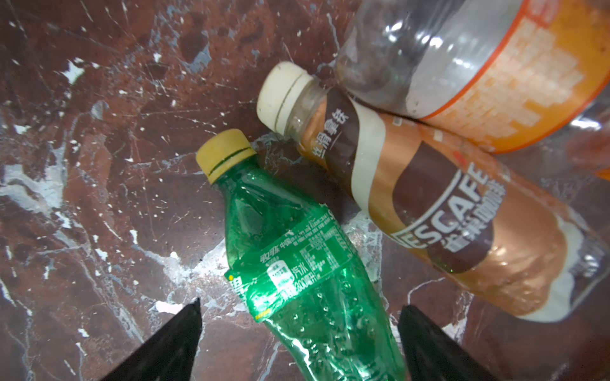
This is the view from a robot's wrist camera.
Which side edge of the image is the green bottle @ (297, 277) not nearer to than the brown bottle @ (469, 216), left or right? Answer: right
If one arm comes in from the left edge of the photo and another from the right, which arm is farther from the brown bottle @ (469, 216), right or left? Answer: left
